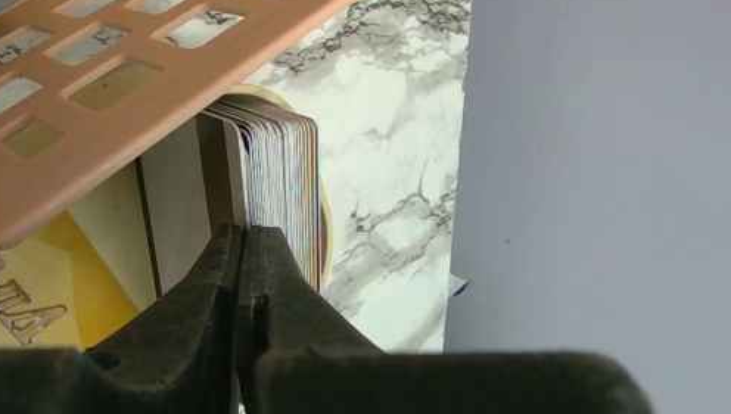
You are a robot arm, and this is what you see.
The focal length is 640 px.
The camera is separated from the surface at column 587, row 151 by 37.2 cm.
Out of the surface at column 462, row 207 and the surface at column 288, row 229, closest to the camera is the surface at column 288, row 229.
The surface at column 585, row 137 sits 36.9 cm from the camera.
